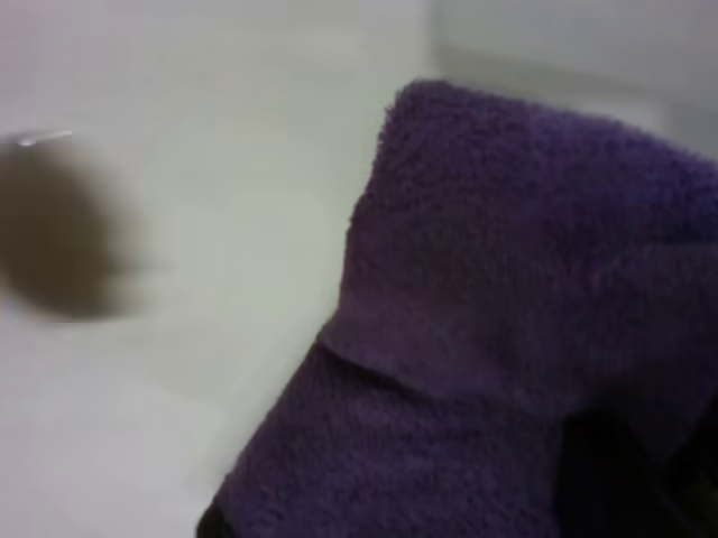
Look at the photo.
Question: Tell me how far into the scene the spot at pixel (111, 356) sits, measured from the camera.
A. 9.9 inches
B. 5.5 inches
Answer: B

Question: Which is at a greater distance from the camera, the spot at pixel (86, 485) or the spot at pixel (107, 170)?
A. the spot at pixel (107, 170)
B. the spot at pixel (86, 485)
Answer: B

Question: Estimate depth: the spot at pixel (84, 430).
A. 3.3 inches
B. 16.9 inches
C. 5.7 inches
D. 9.8 inches
Answer: C

Question: At what distance from the camera does the spot at pixel (284, 317) appear?
A. 13.9 inches
B. 5.1 inches
C. 8.4 inches
Answer: B

